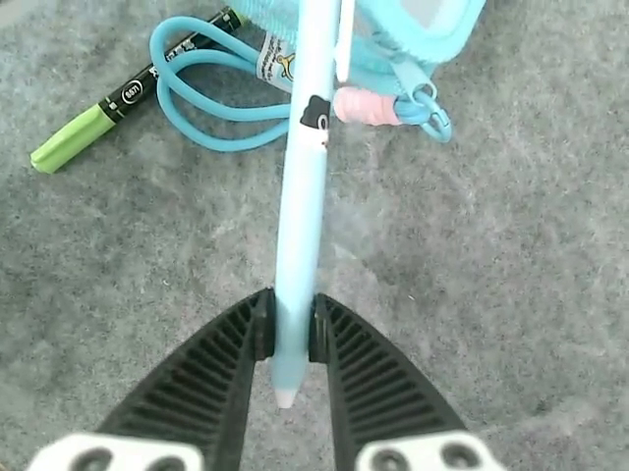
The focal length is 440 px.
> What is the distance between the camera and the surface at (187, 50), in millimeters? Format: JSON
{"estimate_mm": 211}
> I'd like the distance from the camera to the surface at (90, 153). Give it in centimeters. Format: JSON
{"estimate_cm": 21.4}
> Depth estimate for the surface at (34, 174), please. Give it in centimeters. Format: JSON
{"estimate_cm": 21.3}
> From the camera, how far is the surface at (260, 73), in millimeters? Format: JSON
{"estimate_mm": 219}
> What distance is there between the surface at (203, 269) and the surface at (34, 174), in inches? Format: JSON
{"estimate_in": 3.6}
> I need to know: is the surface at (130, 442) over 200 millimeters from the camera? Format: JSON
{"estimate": false}
